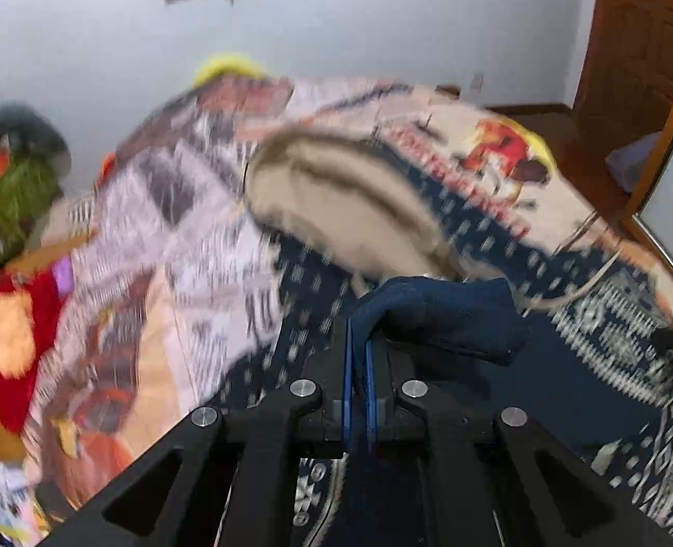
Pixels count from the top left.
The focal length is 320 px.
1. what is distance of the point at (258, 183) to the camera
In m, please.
0.363 metres
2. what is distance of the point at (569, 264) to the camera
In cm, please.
25.7 centimetres
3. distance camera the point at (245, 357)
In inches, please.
12.0 inches
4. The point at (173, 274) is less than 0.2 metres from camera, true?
no
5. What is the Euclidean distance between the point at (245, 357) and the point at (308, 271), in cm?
11.0 centimetres
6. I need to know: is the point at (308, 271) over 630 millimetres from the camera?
no
